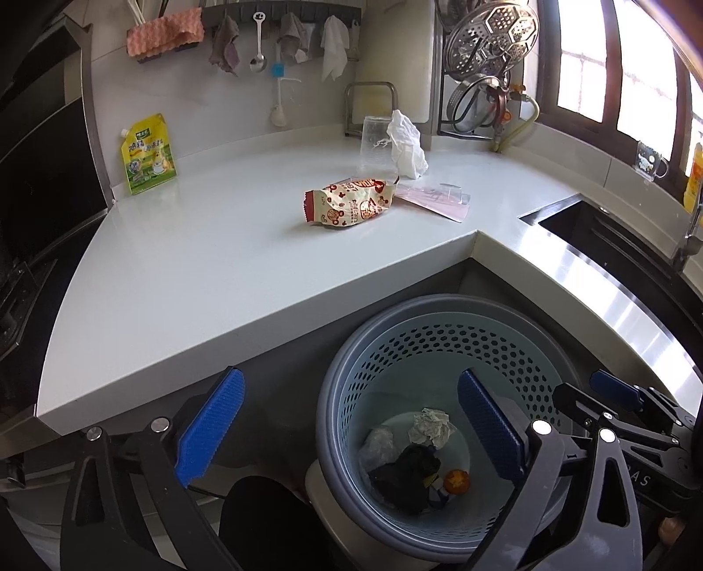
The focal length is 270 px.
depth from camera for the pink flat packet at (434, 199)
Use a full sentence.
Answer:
In this image, the depth of the pink flat packet at (434, 199) is roughly 305 mm.
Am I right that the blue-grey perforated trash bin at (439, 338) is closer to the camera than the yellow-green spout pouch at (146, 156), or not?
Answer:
yes
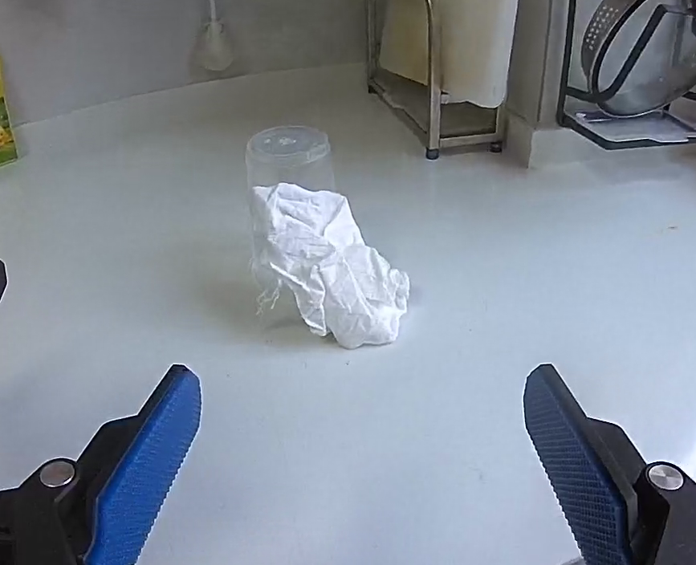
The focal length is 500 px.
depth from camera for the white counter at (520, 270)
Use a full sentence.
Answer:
In this image, the depth of the white counter at (520, 270) is roughly 328 mm.
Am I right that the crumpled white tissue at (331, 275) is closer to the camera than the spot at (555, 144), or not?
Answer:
yes
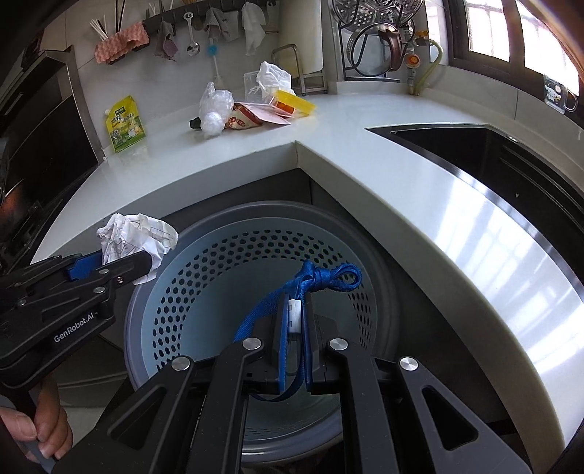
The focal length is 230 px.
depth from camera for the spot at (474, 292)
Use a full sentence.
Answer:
In this image, the depth of the spot at (474, 292) is roughly 86 mm.
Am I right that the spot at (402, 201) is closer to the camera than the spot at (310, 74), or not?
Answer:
yes
